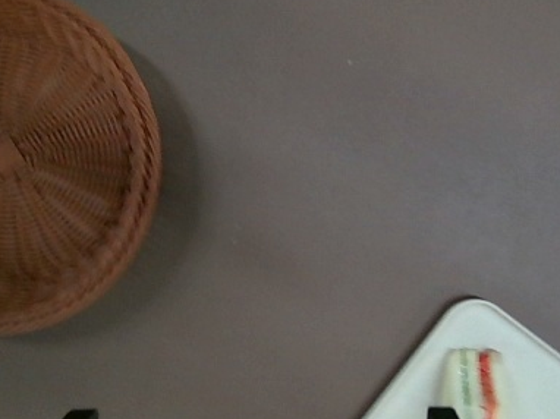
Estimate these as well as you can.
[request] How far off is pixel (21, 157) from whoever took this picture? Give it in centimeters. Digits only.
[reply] 52.6
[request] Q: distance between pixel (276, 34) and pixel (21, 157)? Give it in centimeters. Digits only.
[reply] 25.1
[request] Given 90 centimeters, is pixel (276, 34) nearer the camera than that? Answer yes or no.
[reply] Yes.
